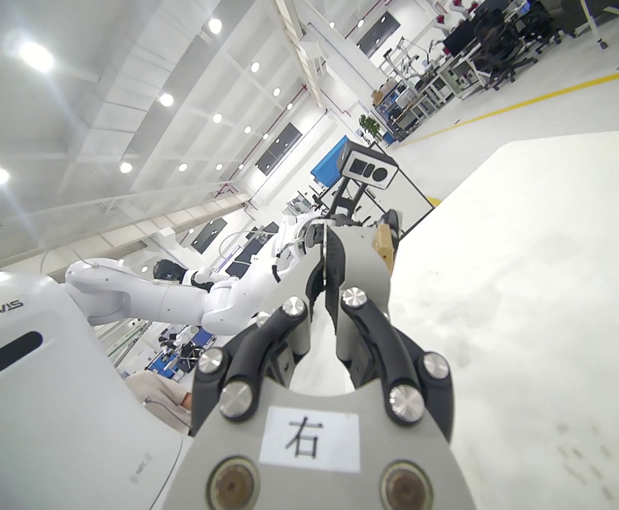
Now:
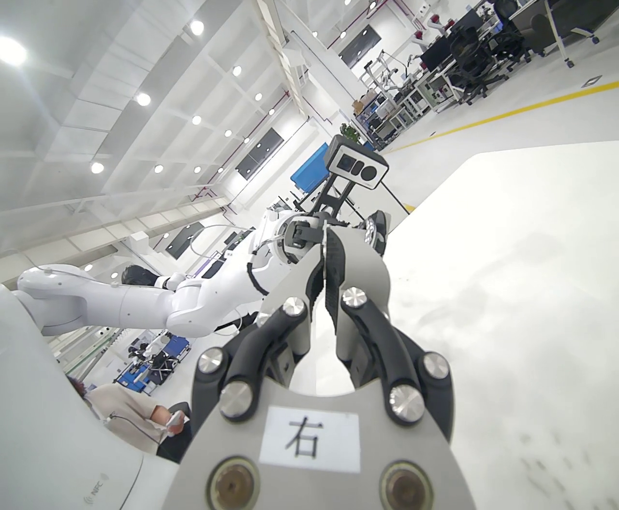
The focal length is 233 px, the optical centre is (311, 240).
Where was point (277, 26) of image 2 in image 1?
[294, 19]
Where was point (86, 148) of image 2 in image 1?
[115, 148]
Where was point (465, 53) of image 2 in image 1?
[491, 36]
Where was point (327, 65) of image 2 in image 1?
[344, 55]
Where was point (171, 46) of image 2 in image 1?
[191, 46]
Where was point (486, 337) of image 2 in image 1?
[506, 335]
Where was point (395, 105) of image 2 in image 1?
[417, 93]
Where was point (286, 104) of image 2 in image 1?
[304, 98]
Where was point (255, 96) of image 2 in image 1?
[273, 92]
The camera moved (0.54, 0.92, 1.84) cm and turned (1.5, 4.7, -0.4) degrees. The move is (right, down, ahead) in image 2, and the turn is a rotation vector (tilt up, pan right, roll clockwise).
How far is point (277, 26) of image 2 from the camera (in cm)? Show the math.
Match in image 1: (294, 19)
Lens distortion: too large to triangulate
Estimated depth ≈ 345.5 cm
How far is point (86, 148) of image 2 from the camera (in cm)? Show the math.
Match in image 1: (115, 148)
Lens distortion: too large to triangulate
Estimated depth ≈ 293.3 cm
